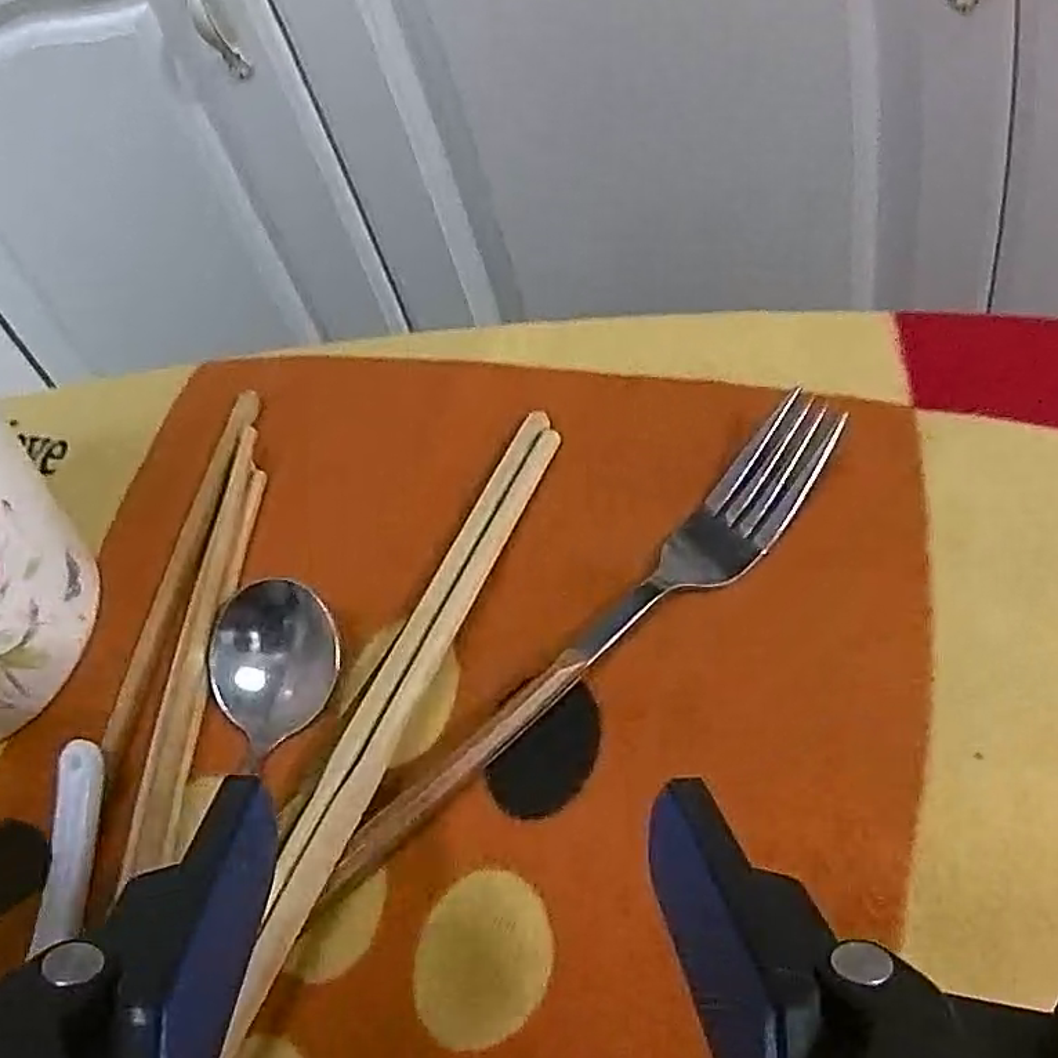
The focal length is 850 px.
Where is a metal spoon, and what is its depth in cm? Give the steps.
Position in the image: (271, 652)
Endpoints: (246, 587), (301, 729)
Apparent size = √((301 − 246)² + (729 − 587)²) = 152 px
True size ≈ 4.0 cm
Distance = focal length × true size / apparent size = 850 × 4.0 / 152 = 22.4 cm
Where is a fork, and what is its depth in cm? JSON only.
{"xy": [739, 521], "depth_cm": 21.0}
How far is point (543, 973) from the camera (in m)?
0.166
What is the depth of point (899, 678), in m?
0.177
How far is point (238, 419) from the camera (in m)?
0.288
